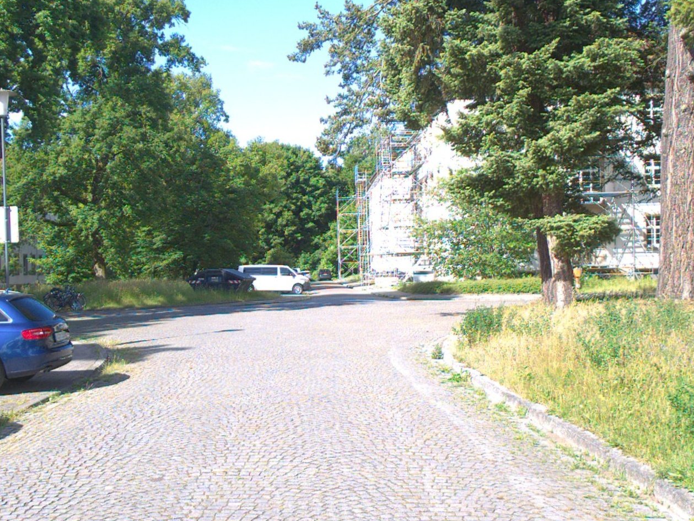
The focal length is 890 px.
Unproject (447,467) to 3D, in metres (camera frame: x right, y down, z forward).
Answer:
(0.83, 1.61, 7.31)

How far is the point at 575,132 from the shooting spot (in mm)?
18481

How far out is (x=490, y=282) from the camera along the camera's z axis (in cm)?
4611

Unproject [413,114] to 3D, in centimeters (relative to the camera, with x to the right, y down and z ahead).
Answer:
(159, -337, 2171)

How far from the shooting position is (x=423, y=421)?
30.7 feet

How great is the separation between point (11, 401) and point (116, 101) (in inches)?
2027

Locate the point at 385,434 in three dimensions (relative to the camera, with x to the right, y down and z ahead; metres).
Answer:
(0.36, 1.58, 8.50)

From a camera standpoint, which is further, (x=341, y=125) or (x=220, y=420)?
(x=341, y=125)

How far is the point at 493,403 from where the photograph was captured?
436 inches

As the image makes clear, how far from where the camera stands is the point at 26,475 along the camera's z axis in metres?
7.34

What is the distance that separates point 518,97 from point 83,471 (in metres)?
14.3

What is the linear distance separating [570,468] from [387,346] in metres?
11.1

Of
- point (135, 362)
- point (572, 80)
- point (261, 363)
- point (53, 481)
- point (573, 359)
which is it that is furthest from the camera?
point (572, 80)

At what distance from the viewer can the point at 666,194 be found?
20285 millimetres

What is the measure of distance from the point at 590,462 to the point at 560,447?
795mm

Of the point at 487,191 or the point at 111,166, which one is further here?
the point at 111,166

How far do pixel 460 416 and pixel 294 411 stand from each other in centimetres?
184

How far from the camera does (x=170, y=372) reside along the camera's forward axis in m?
15.1

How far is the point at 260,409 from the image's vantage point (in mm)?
10348

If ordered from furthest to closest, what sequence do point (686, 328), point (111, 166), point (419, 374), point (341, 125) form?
point (111, 166) > point (341, 125) > point (419, 374) > point (686, 328)

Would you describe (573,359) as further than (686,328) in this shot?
No

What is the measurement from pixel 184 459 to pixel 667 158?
15626 mm

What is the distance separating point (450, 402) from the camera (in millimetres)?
10927
